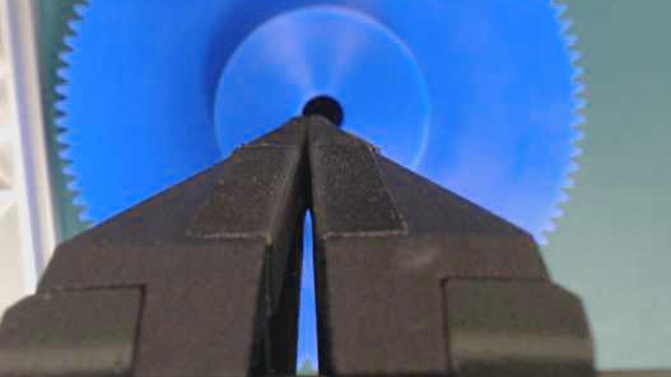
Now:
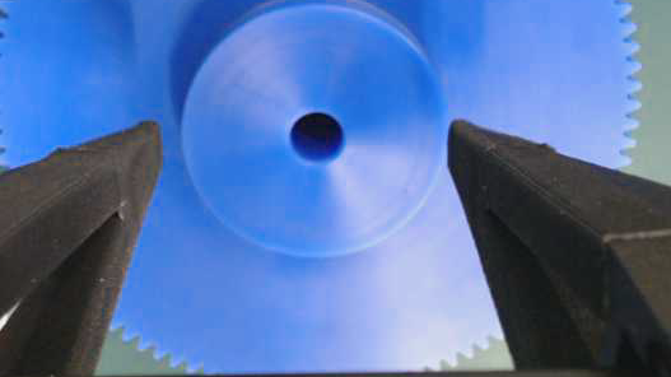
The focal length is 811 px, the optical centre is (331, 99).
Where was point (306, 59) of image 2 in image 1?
[311, 51]
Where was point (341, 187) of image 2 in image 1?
hidden
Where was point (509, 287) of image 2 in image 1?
on the gripper
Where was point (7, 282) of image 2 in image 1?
on the gripper
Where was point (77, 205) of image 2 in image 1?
on the gripper
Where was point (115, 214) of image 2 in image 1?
on the gripper
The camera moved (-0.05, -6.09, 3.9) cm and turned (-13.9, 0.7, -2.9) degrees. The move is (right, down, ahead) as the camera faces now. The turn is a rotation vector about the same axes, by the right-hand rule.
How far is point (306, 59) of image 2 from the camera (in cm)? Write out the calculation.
Match in image 1: (311, 51)
Lens distortion: small
Corrected for the turn = (311, 51) rotated by (13.9, -0.7, 2.9) degrees = (308, -155)
Shift in y = -155 - 59 = -214 px
Pixels from centre = -155 - 99 = -254 px
Depth = (focal length * move down - pixels from centre * move ahead) / shift = (811 * (-6.09) - (-254) * 3.9) / (-214) = (-4938.99 - (-990.6)) / (-214) = -3948.39 / (-214) = 18.5 cm
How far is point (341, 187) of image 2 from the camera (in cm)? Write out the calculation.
Match in image 1: hidden, so can't triangulate
Estimated depth ~ 19.1 cm
